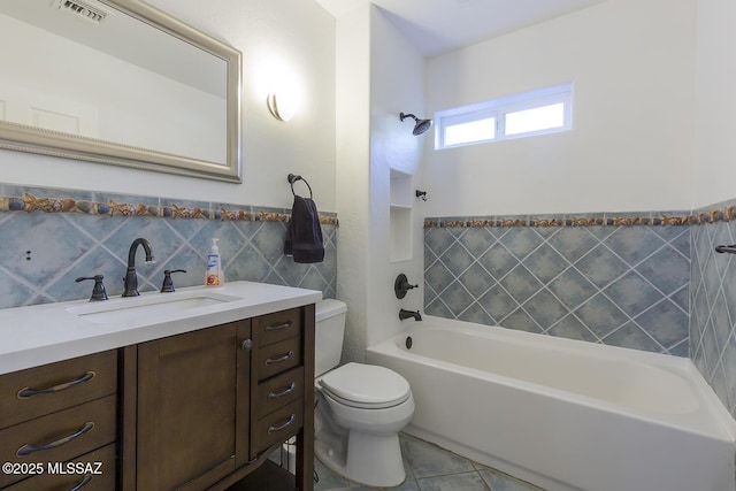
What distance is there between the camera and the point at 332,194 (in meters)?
2.15

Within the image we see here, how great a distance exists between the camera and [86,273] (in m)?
1.11

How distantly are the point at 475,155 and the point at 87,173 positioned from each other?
2257 millimetres

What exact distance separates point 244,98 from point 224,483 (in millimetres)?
1593

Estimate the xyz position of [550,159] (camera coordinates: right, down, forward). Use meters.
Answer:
(1.22, -0.58, 2.16)

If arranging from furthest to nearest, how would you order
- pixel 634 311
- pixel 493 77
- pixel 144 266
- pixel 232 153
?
pixel 493 77 → pixel 634 311 → pixel 232 153 → pixel 144 266

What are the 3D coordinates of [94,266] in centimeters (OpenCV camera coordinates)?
(-95, 7, 112)

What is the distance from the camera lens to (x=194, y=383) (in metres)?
0.87

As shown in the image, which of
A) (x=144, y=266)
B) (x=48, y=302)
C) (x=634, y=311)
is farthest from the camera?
(x=634, y=311)

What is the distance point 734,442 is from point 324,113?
241 centimetres

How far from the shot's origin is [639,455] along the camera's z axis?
1.29 meters

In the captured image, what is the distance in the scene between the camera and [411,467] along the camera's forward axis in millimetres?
1649

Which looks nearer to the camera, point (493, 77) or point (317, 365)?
point (317, 365)

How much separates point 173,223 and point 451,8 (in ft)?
6.82

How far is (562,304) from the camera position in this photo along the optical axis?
2129 millimetres

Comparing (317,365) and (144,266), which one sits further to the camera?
(317,365)

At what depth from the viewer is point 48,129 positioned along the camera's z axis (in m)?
1.03

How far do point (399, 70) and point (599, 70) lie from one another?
1264 millimetres

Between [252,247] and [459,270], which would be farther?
[459,270]

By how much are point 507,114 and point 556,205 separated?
789mm

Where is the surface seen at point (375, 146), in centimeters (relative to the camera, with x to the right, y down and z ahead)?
(5, -64, 208)

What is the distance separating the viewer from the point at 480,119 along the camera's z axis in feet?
8.32

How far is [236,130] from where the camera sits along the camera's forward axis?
155cm
